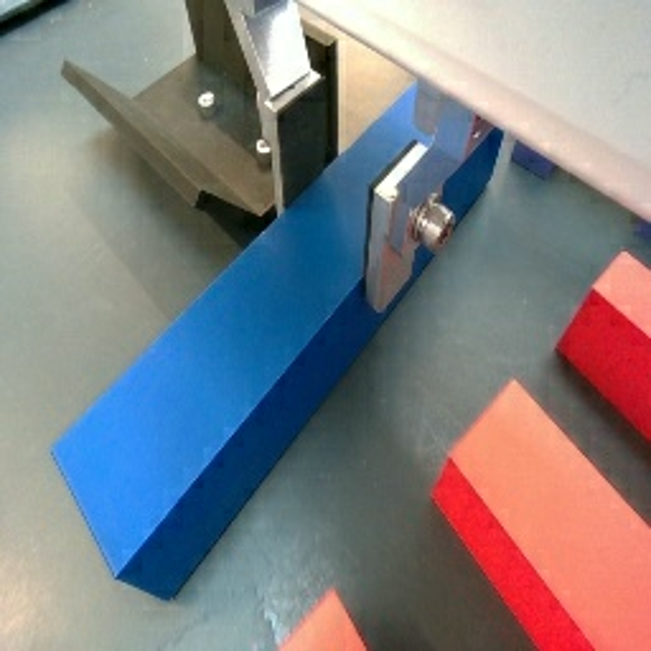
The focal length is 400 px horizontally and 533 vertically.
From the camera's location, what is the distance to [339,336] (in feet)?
0.447

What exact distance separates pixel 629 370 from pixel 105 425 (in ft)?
0.565

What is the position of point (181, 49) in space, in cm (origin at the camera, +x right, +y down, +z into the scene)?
(-9.6, -14.6, 27.8)

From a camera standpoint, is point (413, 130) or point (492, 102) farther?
point (413, 130)

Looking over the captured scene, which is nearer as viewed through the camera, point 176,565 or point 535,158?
point 176,565

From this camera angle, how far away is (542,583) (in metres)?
0.101

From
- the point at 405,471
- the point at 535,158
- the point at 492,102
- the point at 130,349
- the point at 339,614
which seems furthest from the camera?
the point at 535,158

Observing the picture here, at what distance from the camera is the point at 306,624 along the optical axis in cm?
9.8

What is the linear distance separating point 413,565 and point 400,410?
0.042 m

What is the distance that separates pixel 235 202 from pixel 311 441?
8.9 centimetres

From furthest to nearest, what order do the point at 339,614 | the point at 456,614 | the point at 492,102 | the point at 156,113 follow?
1. the point at 156,113
2. the point at 456,614
3. the point at 339,614
4. the point at 492,102

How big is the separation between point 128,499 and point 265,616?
54mm

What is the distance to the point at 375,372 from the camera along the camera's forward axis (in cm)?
16.1

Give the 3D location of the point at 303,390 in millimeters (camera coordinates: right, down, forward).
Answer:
(-5, 16, 133)

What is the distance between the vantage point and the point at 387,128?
163 mm

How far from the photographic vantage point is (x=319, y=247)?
136 mm

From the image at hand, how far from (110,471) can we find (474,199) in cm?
17.8

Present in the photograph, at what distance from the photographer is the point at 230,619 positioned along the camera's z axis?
4.96 inches

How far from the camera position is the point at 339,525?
0.137 m

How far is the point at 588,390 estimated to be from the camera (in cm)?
15.3

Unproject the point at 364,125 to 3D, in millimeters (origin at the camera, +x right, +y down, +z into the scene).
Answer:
(27, -87, 230)

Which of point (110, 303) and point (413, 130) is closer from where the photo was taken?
point (413, 130)

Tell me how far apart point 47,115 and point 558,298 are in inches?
11.94
